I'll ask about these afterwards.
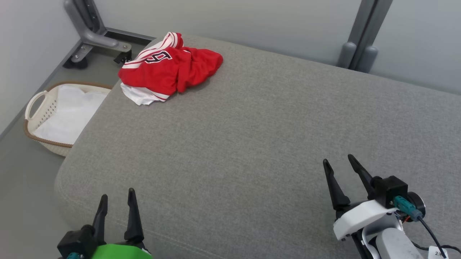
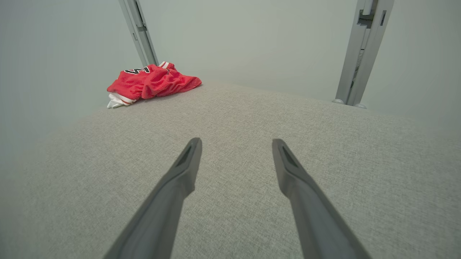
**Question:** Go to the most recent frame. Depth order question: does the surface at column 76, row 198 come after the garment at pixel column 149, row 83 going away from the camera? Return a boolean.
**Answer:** False

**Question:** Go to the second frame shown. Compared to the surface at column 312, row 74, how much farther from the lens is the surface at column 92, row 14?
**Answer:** 16 cm.

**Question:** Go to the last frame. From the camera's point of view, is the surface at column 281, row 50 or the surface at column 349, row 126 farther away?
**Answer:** The surface at column 281, row 50.

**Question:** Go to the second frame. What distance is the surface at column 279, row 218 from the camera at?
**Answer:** 17 cm.

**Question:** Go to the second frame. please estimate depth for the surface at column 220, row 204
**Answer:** 19 cm.

